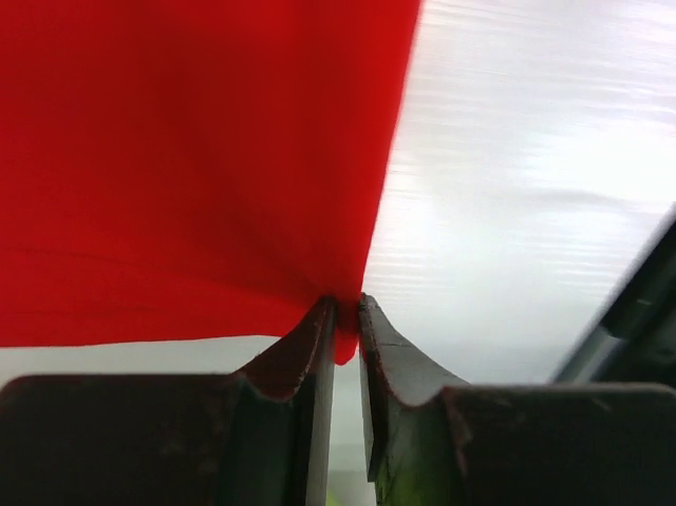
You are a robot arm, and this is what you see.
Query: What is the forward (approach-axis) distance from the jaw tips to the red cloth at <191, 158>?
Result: approx. 2.8 cm
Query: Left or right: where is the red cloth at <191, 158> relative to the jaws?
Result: left
